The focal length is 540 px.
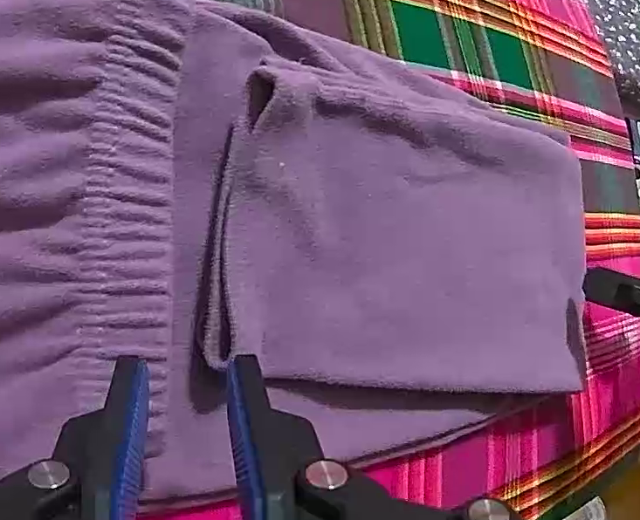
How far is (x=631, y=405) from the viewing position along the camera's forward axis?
1.120ft

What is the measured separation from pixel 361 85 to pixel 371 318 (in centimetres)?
9.1

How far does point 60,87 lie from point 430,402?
0.185 metres

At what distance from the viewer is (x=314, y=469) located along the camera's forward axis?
0.083 meters

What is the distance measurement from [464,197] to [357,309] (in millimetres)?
77

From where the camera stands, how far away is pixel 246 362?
0.395ft

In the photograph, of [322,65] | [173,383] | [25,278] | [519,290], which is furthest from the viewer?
[519,290]

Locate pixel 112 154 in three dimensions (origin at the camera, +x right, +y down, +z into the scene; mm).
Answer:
(-60, -31, 145)

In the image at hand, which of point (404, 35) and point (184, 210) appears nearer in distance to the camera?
point (184, 210)

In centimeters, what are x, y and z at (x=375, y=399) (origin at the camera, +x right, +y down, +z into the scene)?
(2.3, 5.4, 20.6)

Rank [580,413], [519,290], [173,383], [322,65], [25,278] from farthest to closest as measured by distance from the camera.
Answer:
1. [580,413]
2. [519,290]
3. [322,65]
4. [173,383]
5. [25,278]

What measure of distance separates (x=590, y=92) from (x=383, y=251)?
0.868 feet

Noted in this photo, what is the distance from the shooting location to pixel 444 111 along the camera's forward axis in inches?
8.94

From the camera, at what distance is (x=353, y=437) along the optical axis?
19.8 cm

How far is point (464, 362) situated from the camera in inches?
9.01

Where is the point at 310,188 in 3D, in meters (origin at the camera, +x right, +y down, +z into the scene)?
(-0.003, -0.026, 0.195)

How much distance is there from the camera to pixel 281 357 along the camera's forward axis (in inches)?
7.28

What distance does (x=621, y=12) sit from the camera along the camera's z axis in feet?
1.792

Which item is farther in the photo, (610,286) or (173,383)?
(610,286)

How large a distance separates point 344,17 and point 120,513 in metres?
0.231

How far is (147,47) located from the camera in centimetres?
15.2

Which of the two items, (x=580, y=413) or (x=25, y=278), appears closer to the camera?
(x=25, y=278)
